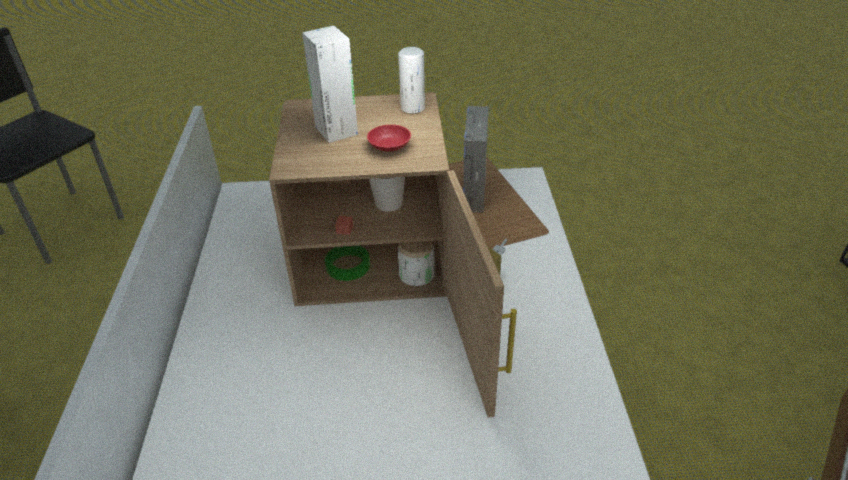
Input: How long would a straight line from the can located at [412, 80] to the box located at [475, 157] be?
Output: 0.3 meters
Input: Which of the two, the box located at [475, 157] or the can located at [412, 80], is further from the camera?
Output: The box
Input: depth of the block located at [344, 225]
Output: 1.4 meters
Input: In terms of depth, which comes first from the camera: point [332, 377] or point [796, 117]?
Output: Point [332, 377]
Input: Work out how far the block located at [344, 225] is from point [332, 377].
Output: 0.3 meters
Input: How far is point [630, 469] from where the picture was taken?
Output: 1.2 meters
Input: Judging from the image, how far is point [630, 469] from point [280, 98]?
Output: 3.5 meters
